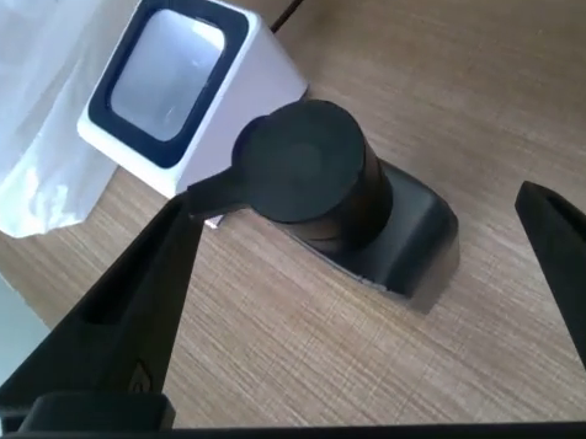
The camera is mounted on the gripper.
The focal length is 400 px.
Quick one: depth of the surface at <559, 102>, in inches?
7.8 inches
The bottle at <409, 239> is how far from the surface at <559, 102>, in inches?
6.0 inches
What distance is the surface at <275, 246> from the camera at, in inches?
9.4 inches
Is the surface at <186, 412> more distant from the camera than 6.3 inches?
yes
Estimate the camera's range to the surface at <421, 128>. (Unit: inches)
8.8 inches
Distance of the bottle at <409, 239> from the lens, in inches?
4.4 inches
how far is it the surface at <474, 257> to the surface at <186, 412>
(Unit: inches)
7.1 inches
